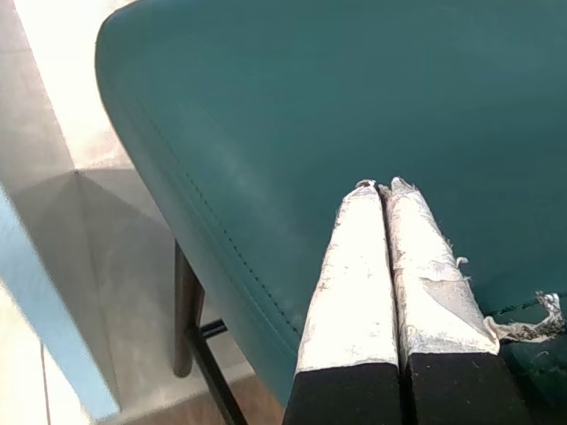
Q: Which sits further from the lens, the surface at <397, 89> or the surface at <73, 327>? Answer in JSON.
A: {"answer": "surface at <73, 327>"}
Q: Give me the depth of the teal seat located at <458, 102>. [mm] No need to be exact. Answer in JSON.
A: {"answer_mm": 261}
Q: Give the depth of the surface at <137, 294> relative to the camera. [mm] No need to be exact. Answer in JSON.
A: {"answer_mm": 941}
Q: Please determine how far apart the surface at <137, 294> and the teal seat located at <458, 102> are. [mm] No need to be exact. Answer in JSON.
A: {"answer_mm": 805}
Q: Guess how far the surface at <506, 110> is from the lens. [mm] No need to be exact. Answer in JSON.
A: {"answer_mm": 260}
